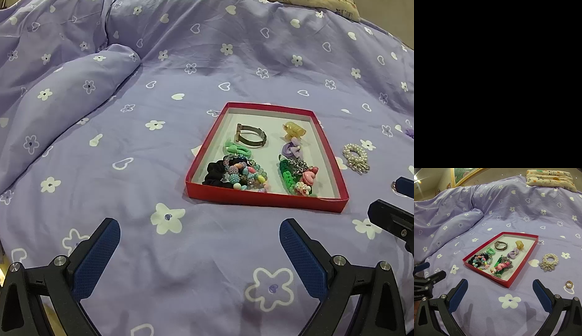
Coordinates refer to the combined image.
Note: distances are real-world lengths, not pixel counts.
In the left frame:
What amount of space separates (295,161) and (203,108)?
0.278 metres

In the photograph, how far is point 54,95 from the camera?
35.7 centimetres

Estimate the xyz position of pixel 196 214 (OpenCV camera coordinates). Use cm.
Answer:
(-1.2, 5.5, 22.2)

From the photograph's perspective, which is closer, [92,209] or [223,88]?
[92,209]

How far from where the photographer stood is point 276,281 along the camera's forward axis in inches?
5.40

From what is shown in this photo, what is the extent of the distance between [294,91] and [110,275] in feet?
1.987

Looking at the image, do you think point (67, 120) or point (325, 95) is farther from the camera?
point (325, 95)

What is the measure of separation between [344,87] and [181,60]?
58.1 centimetres

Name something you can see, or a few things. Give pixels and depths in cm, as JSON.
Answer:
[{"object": "black scrunchie", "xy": [216, 172], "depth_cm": 26.1}, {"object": "purple bedspread", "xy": [177, 271], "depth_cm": 17.2}]

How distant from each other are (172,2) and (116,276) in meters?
0.790

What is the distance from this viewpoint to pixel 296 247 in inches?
3.42

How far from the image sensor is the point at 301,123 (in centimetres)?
40.0

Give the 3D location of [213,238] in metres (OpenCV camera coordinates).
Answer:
(0.008, 0.076, 0.197)

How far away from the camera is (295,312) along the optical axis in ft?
0.374

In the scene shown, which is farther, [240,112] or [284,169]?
[240,112]

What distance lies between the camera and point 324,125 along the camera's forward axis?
0.390 meters

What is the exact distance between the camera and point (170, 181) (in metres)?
0.269

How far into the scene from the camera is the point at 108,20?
55.7 centimetres
